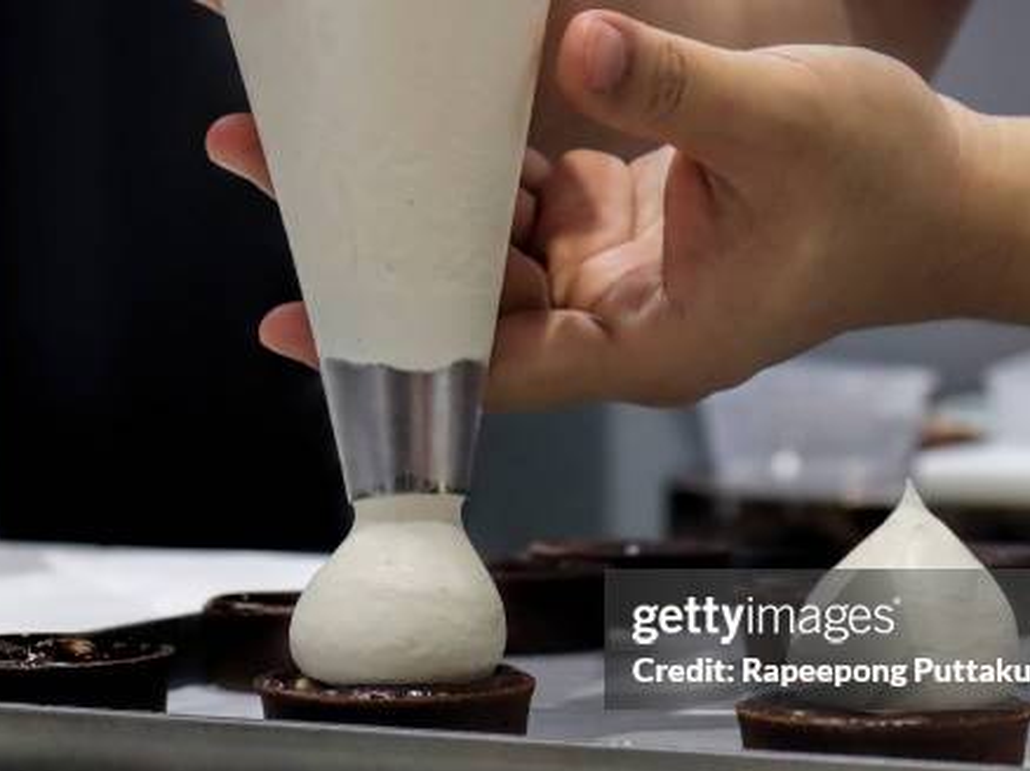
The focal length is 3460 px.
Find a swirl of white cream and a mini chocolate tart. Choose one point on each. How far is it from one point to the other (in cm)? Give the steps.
Swirl of white cream: at (923, 617), depth ≈ 82.9 cm
Mini chocolate tart: at (887, 732), depth ≈ 78.7 cm
Offset in the image plane ≈ 2.8 cm
Depth offset = 82.9 - 78.7 = 4.2 cm
Total distance = √(offset in the image plane² + depth offset²) = √(2.8² + 4.2²) = 5.0 cm
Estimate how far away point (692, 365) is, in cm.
96.4
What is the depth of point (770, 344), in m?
0.956
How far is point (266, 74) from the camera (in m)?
0.864
